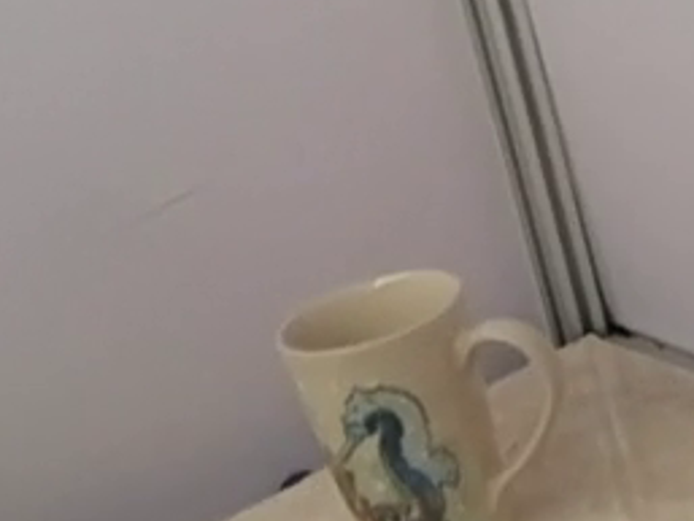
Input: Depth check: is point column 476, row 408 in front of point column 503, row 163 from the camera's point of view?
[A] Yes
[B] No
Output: A
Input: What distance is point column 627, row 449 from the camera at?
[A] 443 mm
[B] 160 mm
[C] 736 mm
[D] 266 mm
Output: C
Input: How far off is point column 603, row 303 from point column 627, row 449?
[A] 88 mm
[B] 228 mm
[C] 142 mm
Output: B
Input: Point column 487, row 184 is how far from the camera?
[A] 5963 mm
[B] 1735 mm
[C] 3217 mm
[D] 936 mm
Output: D
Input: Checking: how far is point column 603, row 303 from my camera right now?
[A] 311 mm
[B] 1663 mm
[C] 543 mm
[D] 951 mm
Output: D
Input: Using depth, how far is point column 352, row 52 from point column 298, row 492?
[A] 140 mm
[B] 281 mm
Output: B
